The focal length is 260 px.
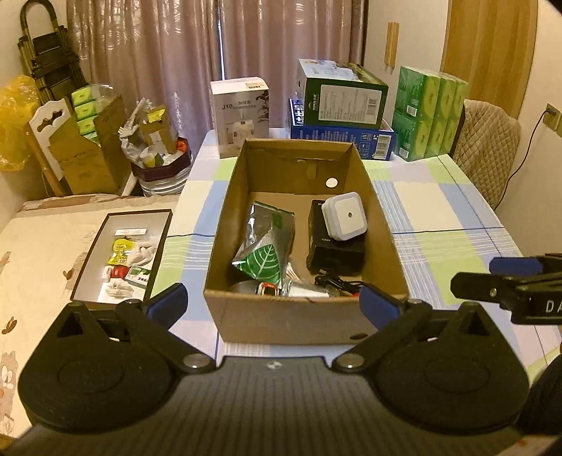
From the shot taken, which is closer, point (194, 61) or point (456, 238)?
point (456, 238)

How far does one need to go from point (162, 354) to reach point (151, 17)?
1.766 meters

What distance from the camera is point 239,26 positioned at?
1192 mm

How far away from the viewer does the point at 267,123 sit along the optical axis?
24.76 inches

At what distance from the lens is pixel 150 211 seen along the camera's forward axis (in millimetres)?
766

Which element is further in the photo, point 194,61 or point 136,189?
point 194,61

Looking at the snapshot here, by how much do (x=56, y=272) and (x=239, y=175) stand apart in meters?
0.830

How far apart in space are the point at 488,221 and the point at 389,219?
11.87 inches

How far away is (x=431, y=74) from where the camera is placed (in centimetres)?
52.1

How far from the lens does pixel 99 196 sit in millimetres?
999

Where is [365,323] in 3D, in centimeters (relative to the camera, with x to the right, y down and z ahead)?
(10.5, 11.7, 27.3)

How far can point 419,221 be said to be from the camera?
1.659 ft

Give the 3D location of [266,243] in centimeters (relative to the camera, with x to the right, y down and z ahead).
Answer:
(-1.2, 3.2, 39.2)

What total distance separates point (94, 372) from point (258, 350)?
0.310m

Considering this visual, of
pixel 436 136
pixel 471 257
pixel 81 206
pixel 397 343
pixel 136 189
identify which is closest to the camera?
pixel 397 343

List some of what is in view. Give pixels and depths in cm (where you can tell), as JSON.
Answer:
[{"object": "quilted chair", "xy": [488, 140], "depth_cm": 72.6}, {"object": "silver-green leaf pouch", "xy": [265, 251], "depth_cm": 38.5}, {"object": "black box", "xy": [334, 251], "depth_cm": 37.1}, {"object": "white square night light", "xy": [345, 216], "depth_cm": 36.0}, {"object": "toy car", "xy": [266, 289]}, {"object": "open cardboard box", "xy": [299, 316], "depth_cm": 25.9}]

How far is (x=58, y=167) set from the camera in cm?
90.9

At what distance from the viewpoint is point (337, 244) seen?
37.5 cm
